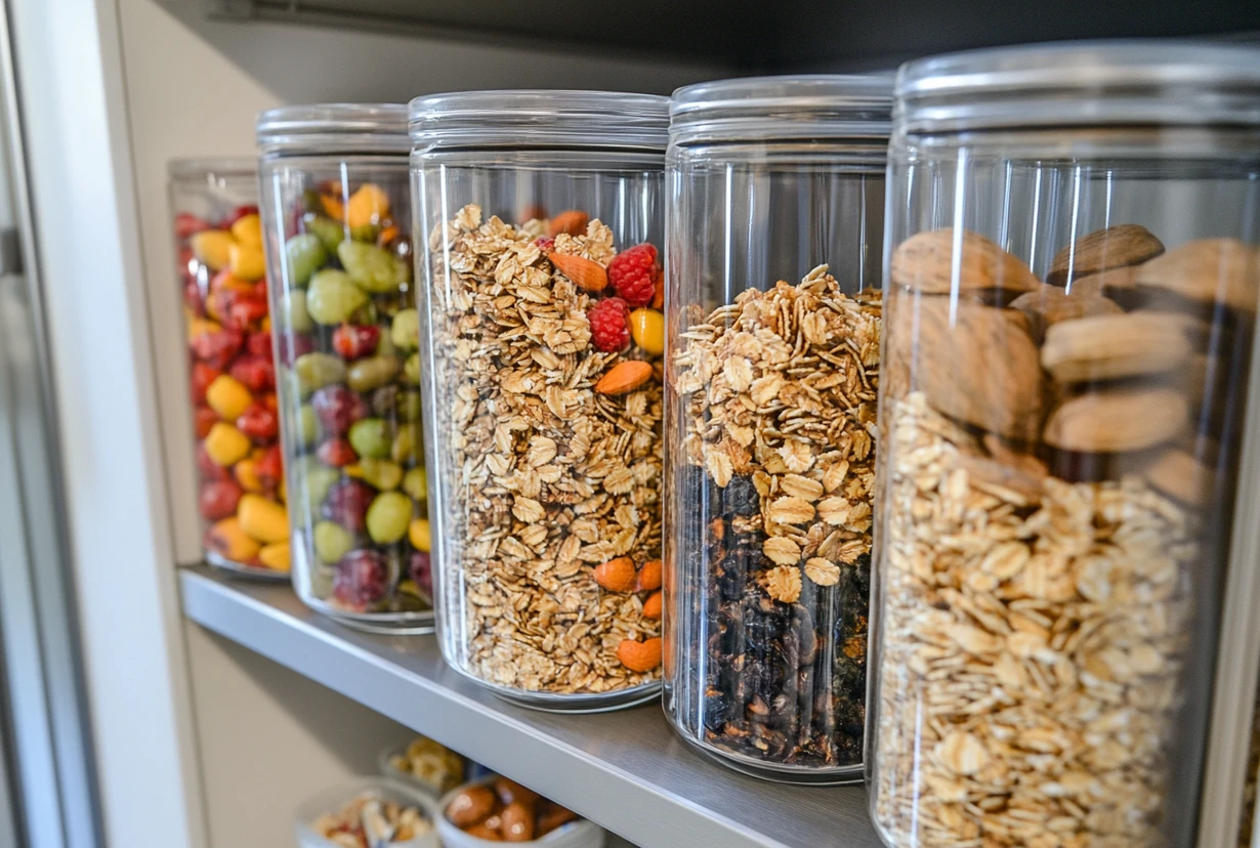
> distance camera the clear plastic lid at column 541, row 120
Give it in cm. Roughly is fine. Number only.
56
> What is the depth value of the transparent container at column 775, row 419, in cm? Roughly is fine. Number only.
50
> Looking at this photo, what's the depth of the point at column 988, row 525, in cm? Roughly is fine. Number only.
43
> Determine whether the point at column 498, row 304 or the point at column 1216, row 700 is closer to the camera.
point at column 1216, row 700
